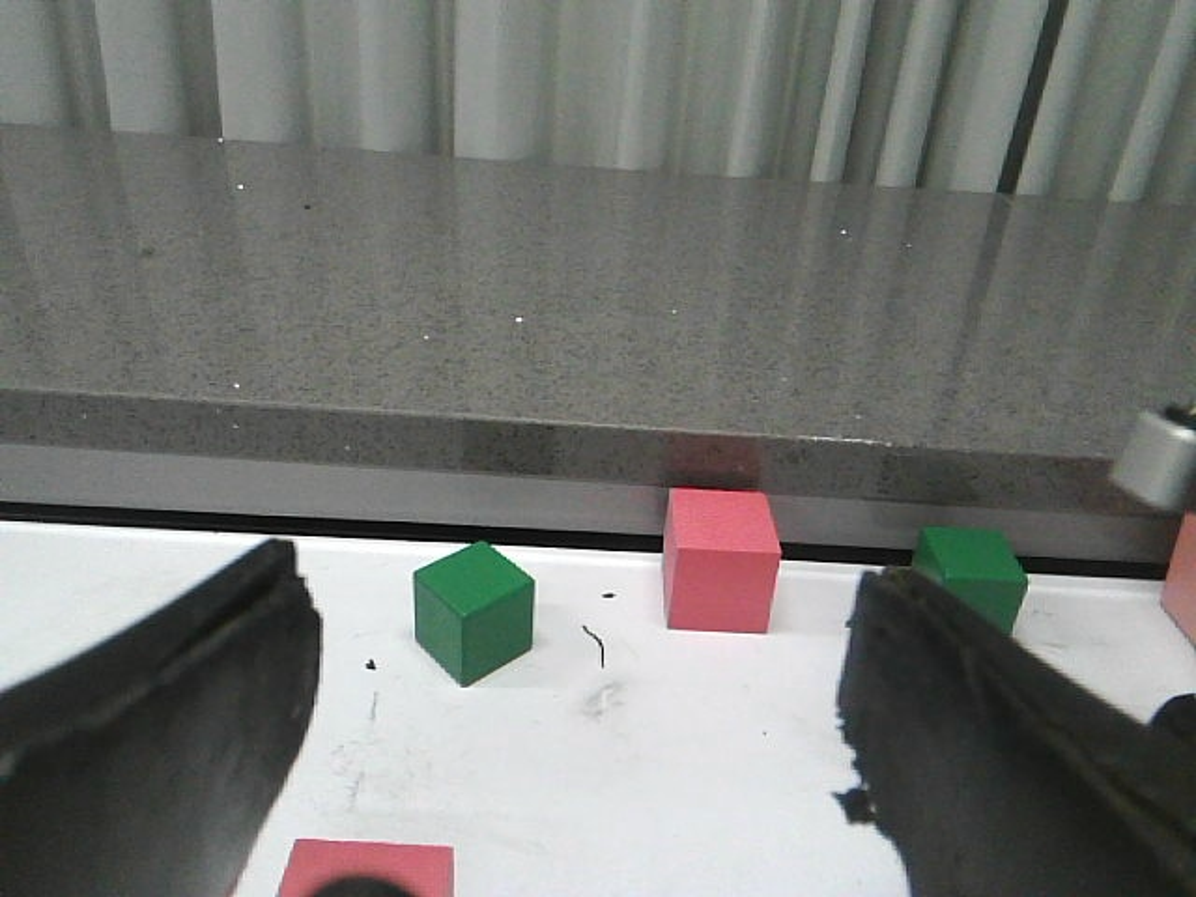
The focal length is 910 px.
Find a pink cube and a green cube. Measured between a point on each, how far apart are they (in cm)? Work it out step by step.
Pink cube: pixel (720, 533), depth ≈ 53.2 cm
Green cube: pixel (475, 598), depth ≈ 48.6 cm
Gap in the image plane ≈ 13.9 cm
Depth gap = 53.2 − 48.6 = 4.6 cm
Straight-line distance = √(gap in the image plane² + depth gap²) = √(13.9² + 4.6²) = 14.6 cm
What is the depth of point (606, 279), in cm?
78.6
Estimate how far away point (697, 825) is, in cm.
43.3
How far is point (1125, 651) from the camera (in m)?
0.556
